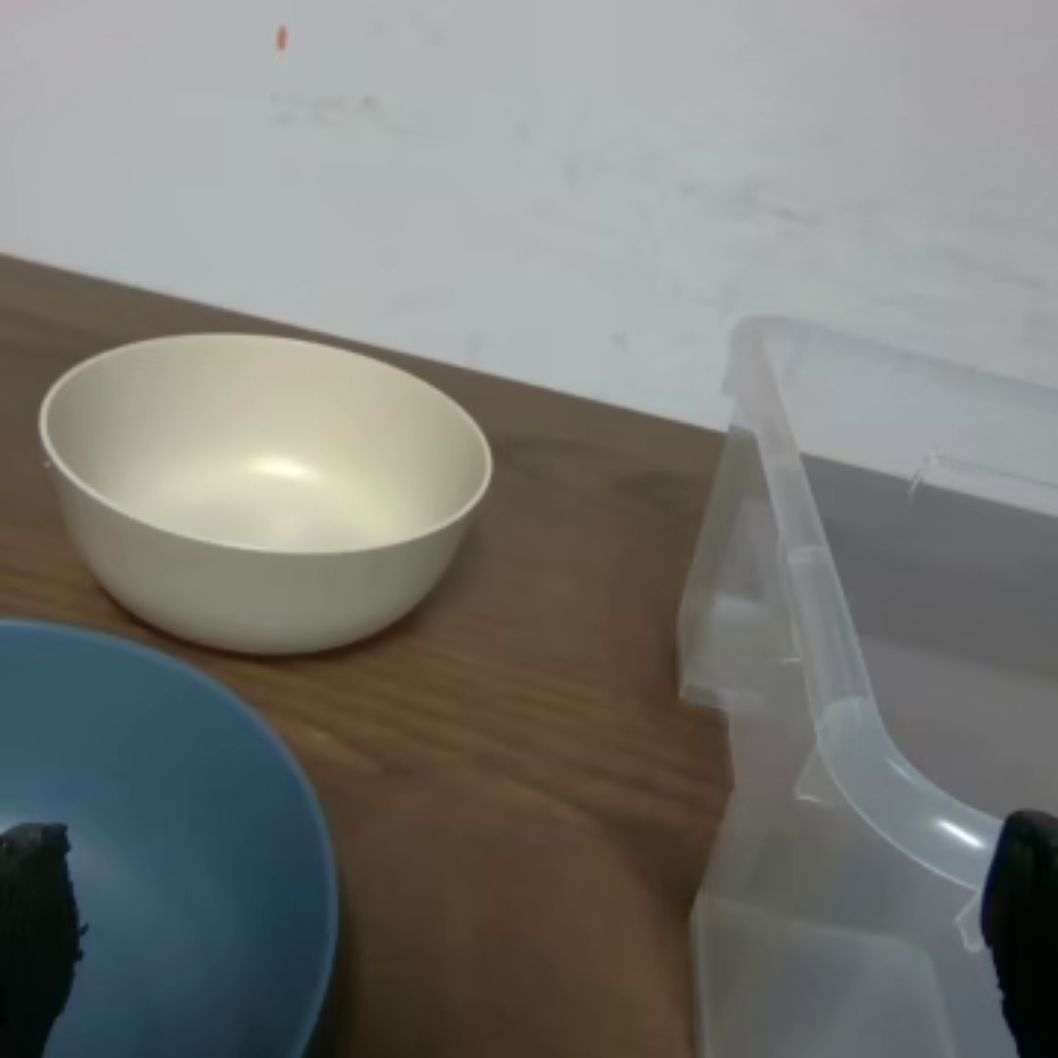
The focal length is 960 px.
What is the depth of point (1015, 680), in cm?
43.8
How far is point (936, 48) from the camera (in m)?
0.49
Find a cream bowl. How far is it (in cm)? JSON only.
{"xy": [265, 468], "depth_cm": 43.7}
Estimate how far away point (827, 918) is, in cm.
19.4
